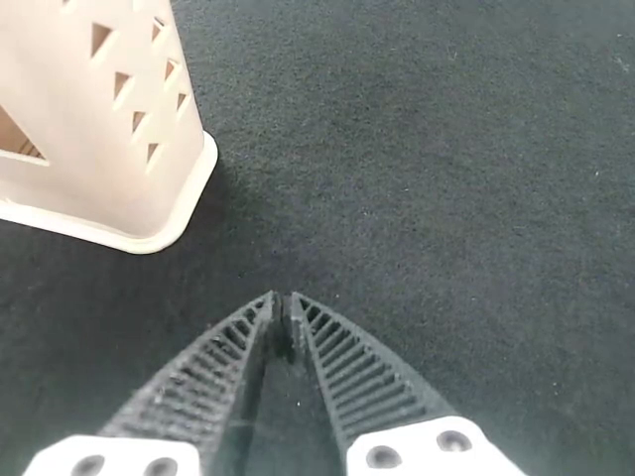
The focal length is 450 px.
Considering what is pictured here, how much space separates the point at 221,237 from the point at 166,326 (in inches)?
1.92

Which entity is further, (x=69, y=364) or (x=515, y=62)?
(x=515, y=62)

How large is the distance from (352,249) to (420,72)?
120mm

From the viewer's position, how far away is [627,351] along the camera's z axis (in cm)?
19.7

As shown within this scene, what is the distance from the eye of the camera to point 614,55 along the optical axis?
0.27 meters

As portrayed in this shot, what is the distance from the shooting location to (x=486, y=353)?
197mm

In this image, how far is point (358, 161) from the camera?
24.1cm

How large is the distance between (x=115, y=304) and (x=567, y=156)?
242mm

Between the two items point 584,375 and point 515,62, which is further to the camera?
point 515,62

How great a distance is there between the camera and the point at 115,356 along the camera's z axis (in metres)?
0.20

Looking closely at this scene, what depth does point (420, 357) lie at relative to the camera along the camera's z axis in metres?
0.20

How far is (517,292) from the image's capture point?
0.686ft

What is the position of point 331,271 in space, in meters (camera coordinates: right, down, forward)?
(0.010, 0.019, 0.214)

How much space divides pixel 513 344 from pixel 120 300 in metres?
0.18

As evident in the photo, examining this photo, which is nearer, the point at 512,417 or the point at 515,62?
the point at 512,417

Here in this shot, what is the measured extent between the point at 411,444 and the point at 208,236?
164 mm

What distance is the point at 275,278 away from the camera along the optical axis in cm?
21.2

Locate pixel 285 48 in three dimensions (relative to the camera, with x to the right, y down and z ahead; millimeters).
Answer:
(-16, -112, 275)

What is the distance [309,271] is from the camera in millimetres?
213

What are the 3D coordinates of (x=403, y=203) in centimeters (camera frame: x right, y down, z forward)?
(4.7, -1.4, 23.0)

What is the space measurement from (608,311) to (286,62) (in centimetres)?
21.4
